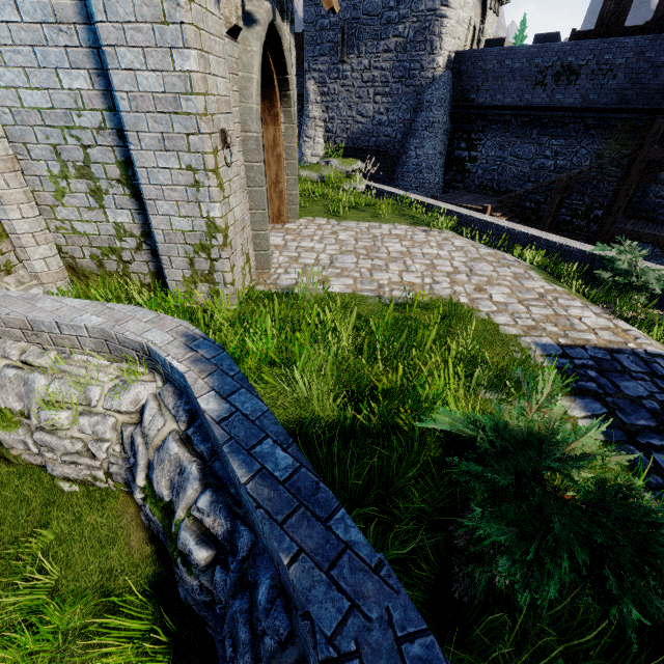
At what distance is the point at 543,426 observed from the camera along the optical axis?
6.71 feet

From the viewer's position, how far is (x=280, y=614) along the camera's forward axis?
191cm

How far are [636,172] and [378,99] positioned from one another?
14.7 meters

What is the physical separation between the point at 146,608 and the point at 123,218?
15.2 ft

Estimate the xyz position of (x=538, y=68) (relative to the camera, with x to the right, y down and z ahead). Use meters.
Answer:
(10.58, -13.44, 16.97)

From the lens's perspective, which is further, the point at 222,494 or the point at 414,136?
the point at 414,136

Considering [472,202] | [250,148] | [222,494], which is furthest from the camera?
[472,202]

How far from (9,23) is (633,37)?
22.0m

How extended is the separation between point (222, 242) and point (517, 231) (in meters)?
8.33

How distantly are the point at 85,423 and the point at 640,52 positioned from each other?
23462mm

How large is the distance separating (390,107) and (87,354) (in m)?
23.4

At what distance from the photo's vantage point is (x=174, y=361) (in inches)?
120

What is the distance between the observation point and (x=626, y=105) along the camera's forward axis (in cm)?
1538

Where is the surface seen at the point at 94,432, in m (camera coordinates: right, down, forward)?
(-2.42, 1.02, 3.38)

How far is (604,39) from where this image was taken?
49.4ft

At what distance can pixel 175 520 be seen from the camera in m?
2.62

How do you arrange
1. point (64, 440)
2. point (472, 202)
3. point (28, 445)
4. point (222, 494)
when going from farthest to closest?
point (472, 202), point (28, 445), point (64, 440), point (222, 494)

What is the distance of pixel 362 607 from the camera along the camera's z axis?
1583 mm

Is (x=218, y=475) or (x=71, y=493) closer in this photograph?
(x=218, y=475)

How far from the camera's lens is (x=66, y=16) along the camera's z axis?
3.44 meters

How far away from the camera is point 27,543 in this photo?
3840 mm

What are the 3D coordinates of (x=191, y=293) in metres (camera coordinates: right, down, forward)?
(-2.09, -0.58, 4.93)

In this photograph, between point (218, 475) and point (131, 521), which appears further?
point (131, 521)
